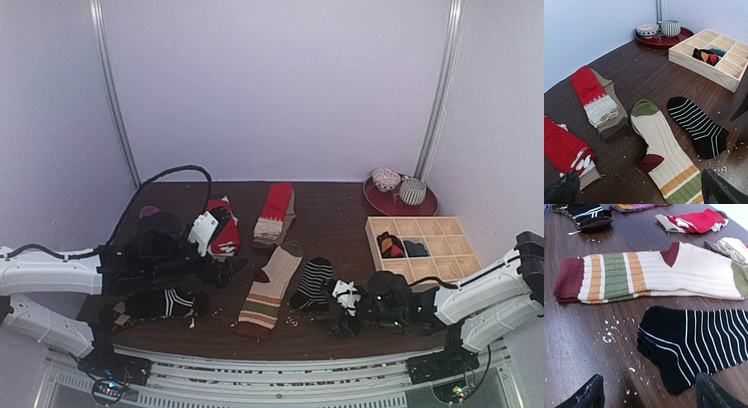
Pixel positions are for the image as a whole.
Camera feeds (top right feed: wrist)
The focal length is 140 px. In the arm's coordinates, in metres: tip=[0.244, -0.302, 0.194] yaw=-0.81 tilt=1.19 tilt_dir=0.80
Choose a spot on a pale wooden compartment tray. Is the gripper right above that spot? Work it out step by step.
Pale wooden compartment tray: pixel (703, 68)
Going straight down, the gripper lands at: (651, 200)
Error right in the image: about 0.187 m
Error up in the image: about 0.353 m
Image right, in the arm's axes = (cos(yaw), sin(yaw)) = (cos(-0.81), sin(-0.81)) = (0.689, -0.724)
Image up, in the arm's axes = (-sin(yaw), cos(yaw)) = (0.724, 0.689)
Move = error right * image right + error up * image up = 0.187 * (0.689, -0.724) + 0.353 * (0.724, 0.689) = (0.384, 0.108) m
New position = tip + move = (0.244, -0.302) + (0.384, 0.108) = (0.628, -0.194) m
Length of the move = sqrt(0.384^2 + 0.108^2) = 0.399 m
Lined up (within 0.02 m)? 0.399 >= 0.02, so no
